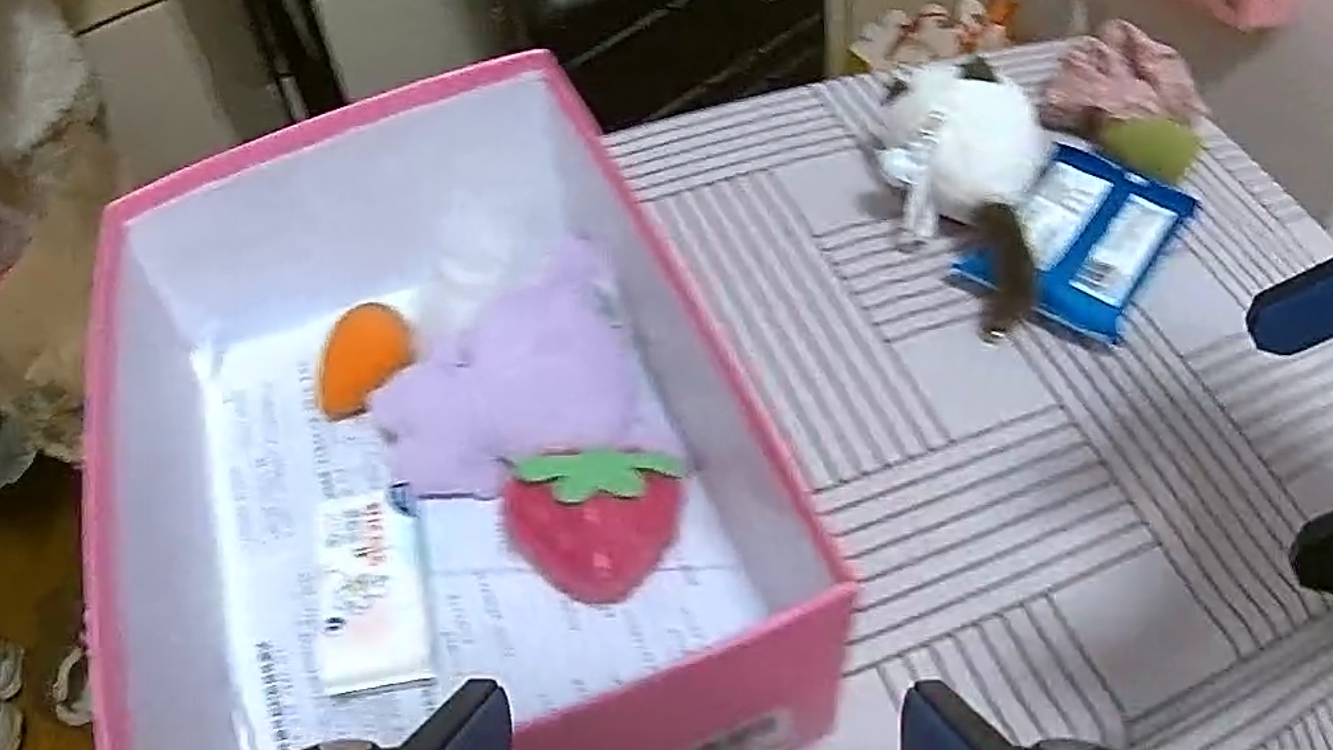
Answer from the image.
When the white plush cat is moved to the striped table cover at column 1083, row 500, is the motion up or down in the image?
down
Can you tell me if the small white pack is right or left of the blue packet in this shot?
left
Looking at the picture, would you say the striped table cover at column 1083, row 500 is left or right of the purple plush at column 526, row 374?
right
